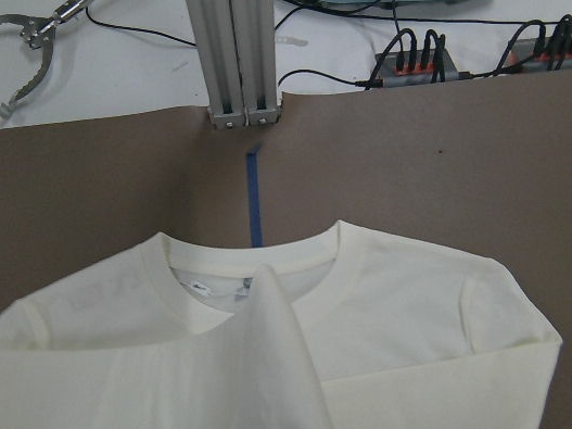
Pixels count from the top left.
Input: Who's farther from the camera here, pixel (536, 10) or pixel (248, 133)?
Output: Pixel (536, 10) lies farther out.
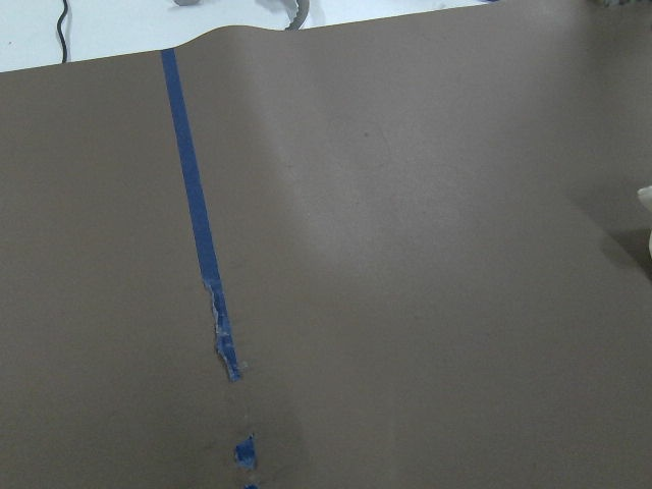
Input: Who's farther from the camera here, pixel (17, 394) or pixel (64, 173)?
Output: Pixel (64, 173) lies farther out.
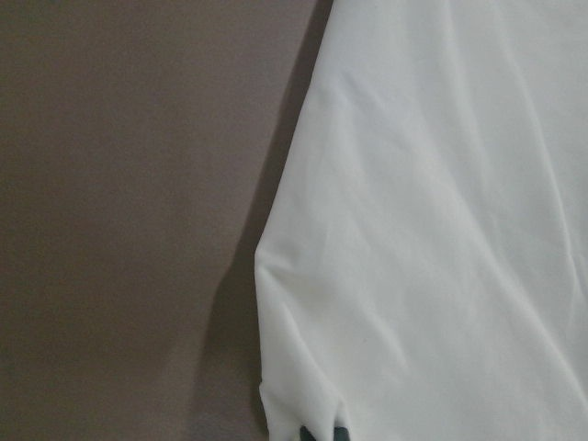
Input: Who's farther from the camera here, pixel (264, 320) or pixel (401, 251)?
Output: Pixel (401, 251) lies farther out.
